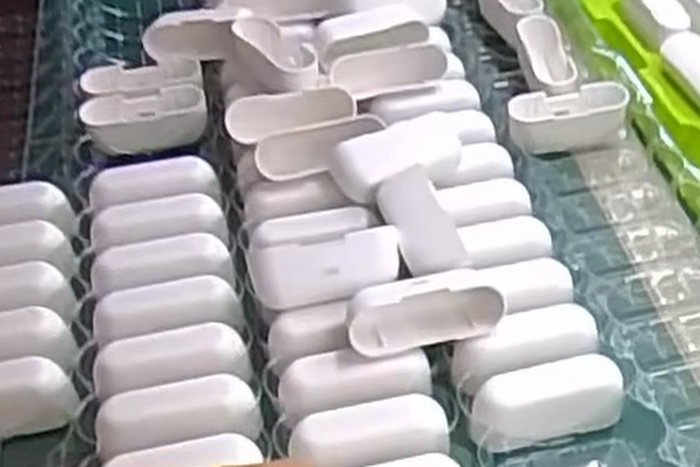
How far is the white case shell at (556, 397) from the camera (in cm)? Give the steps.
Opposite edges: (469, 422), (624, 385)
Real span ≈ 6.7 cm
Apparent span = √((624 − 469)² + (422 − 385)²) = 159 px
Focal length ≈ 990 px
Distance from the camera = focal length × real span / apparent span = 990 × 6.7 / 159 = 41.7 cm
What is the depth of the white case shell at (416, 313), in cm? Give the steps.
Opposite edges: (346, 328), (503, 297)
Real span ≈ 6.7 cm
Apparent span = √((503 − 346)² + (328 − 297)²) = 160 px
Distance from the camera = focal length × real span / apparent span = 990 × 6.7 / 160 = 41.5 cm
